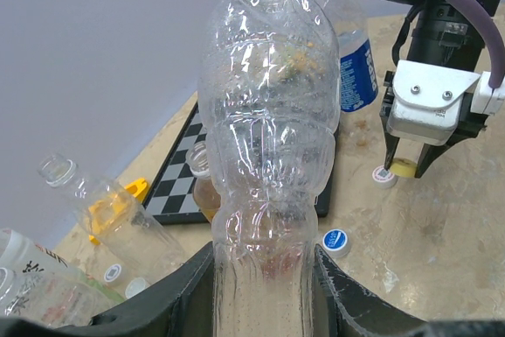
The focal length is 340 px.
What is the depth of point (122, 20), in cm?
66.6
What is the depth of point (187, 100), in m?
0.817
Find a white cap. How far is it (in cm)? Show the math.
Location: (336, 243)
Edges: (330, 230), (343, 256)
Size in pixels = √((343 − 330)² + (256 − 230)²) = 29 px
True size ≈ 3.3 cm
Distance = focal length × true size / size in pixels = 340 × 3.3 / 29 = 38.7 cm
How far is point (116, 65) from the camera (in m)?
0.670
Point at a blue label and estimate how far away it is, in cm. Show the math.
Location: (360, 87)
Edges: (359, 48), (359, 108)
Size in pixels = 108 − 48 = 60 px
True size ≈ 7.3 cm
Distance = focal length × true size / size in pixels = 340 × 7.3 / 60 = 41.4 cm
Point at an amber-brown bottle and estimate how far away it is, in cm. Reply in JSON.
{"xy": [204, 194], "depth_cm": 30.3}
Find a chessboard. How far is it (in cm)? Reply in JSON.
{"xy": [169, 203], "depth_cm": 52.7}
